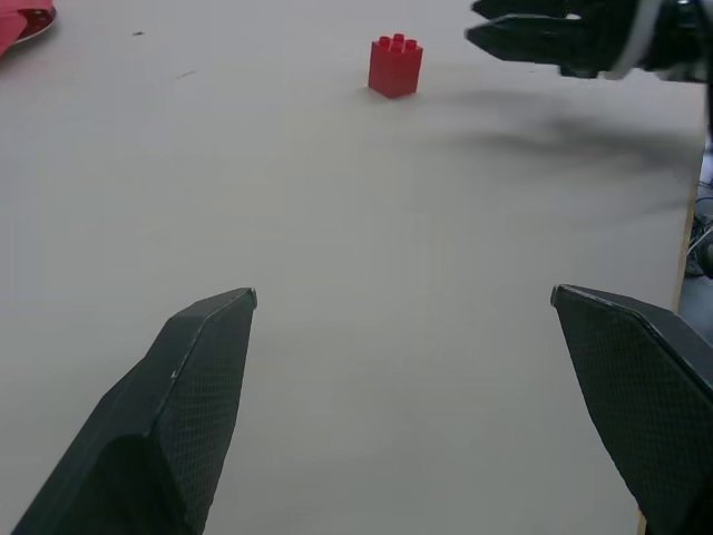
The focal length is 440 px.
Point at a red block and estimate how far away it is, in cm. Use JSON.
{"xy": [394, 66], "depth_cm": 35.0}
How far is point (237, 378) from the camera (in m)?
0.086
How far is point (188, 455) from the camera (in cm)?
6.3
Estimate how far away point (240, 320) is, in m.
0.090
